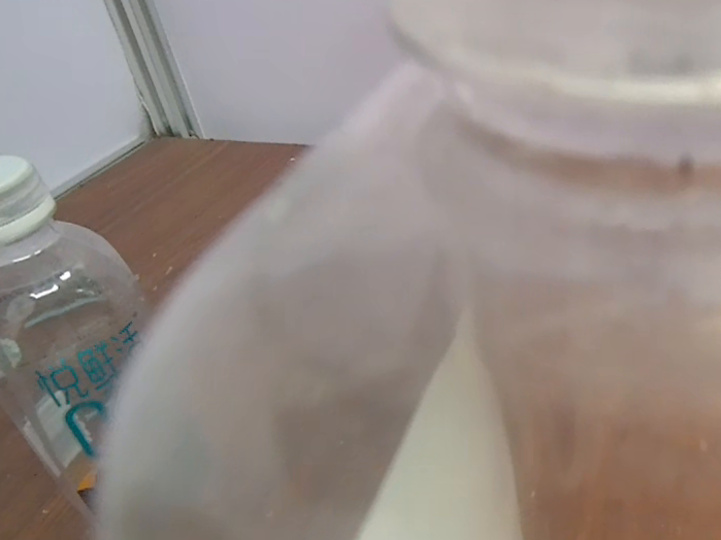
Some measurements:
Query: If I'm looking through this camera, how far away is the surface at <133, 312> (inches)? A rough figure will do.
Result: Approx. 14 inches
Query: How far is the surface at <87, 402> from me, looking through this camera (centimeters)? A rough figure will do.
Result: Approx. 34 centimeters
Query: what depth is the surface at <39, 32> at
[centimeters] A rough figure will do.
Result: Approx. 71 centimeters
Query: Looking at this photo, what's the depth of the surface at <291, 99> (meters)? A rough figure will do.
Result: Approx. 0.73 meters
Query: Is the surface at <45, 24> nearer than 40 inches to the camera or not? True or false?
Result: True
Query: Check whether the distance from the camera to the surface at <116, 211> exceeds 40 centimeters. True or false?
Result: True
